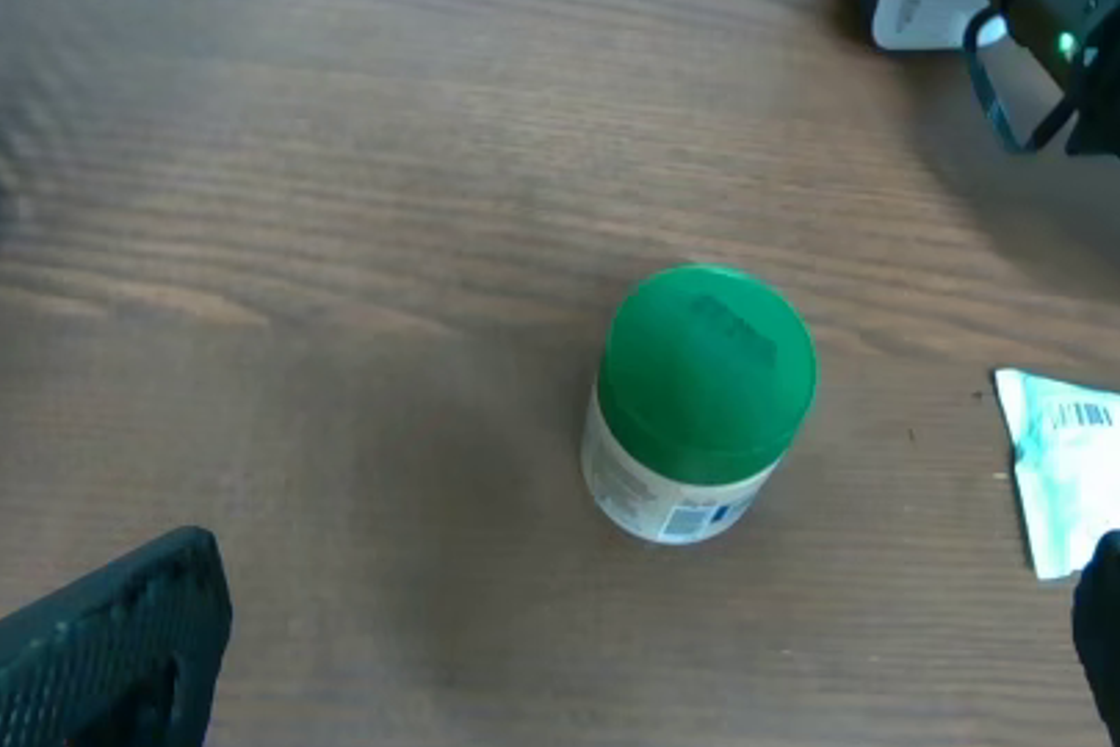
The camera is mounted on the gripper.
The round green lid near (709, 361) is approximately 2.5 inches in width.
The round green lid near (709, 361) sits 10.6 inches from the camera.
